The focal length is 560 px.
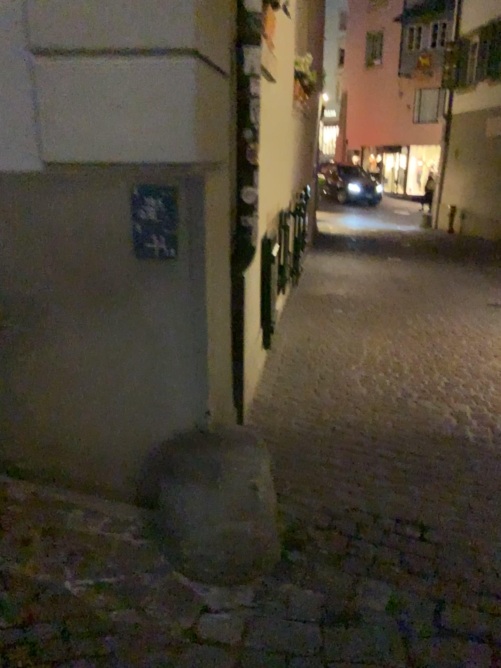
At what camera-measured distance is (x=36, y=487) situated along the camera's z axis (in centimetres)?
212

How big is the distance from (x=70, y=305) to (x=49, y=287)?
92mm

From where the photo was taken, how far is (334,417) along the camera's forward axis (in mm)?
3242

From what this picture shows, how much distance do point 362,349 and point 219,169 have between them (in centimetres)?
270

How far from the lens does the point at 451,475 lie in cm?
264

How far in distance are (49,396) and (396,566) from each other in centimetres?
140

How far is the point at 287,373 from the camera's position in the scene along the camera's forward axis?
394 centimetres

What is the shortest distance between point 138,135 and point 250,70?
0.84 m

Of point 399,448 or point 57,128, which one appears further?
point 399,448

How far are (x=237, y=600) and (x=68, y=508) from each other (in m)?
0.70

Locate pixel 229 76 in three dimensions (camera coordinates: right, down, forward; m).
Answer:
(-0.08, -0.99, 2.18)

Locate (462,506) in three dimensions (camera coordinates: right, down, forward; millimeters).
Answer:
(909, 768, 2375)

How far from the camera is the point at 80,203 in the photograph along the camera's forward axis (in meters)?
1.79

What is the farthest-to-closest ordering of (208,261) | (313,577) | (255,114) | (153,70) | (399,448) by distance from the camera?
(399,448)
(255,114)
(208,261)
(313,577)
(153,70)

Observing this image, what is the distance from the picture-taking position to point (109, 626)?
1.63 meters

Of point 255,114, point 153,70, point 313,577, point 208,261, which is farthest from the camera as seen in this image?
point 255,114

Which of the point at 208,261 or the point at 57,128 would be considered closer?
the point at 57,128

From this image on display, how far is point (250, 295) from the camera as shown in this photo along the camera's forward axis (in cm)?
363

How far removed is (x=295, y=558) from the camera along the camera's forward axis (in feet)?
6.62

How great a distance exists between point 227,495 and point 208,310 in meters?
0.71

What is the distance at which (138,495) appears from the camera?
82.0 inches

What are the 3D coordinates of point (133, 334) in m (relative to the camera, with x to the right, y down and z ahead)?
(-0.40, 0.03, 1.91)

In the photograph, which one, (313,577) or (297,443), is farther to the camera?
(297,443)
